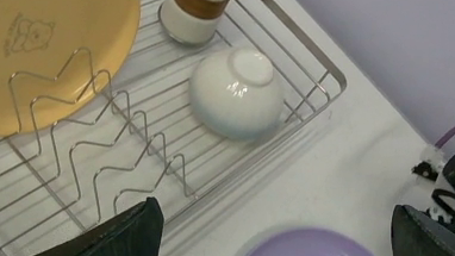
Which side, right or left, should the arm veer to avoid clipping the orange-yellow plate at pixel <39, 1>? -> right
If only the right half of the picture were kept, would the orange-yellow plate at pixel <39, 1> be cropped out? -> yes
